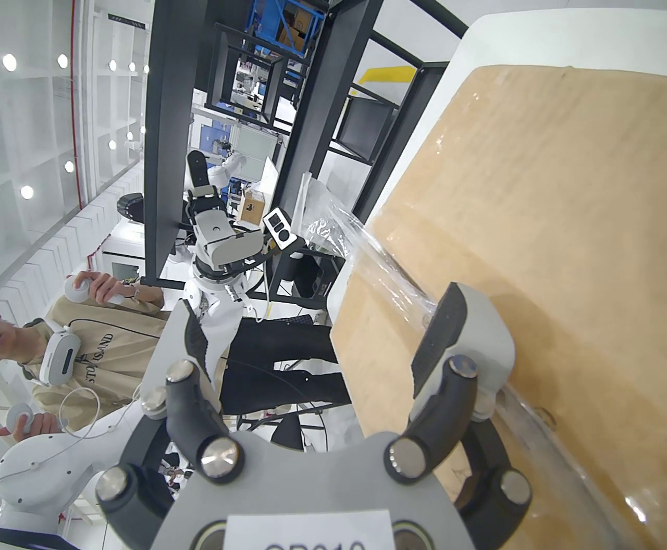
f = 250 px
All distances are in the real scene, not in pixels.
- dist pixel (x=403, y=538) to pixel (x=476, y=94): 7.3 in
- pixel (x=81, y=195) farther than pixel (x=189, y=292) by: 139.9 in
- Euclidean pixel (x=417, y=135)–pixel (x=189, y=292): 18.6 in
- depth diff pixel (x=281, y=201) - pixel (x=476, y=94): 29.8 in
